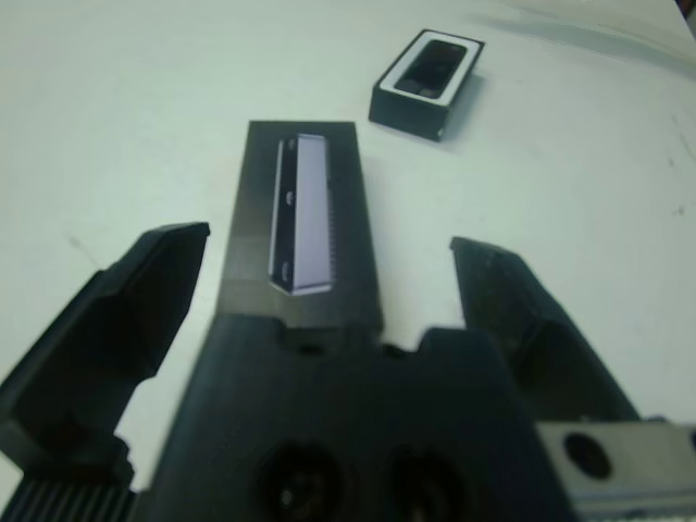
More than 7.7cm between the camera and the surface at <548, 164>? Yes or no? yes
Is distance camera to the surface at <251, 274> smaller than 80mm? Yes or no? no
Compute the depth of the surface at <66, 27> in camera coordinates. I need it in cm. 26.5cm
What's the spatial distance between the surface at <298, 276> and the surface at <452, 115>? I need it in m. 0.174m
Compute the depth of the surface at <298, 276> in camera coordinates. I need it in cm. 10.9cm
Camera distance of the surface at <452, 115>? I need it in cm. 21.4cm
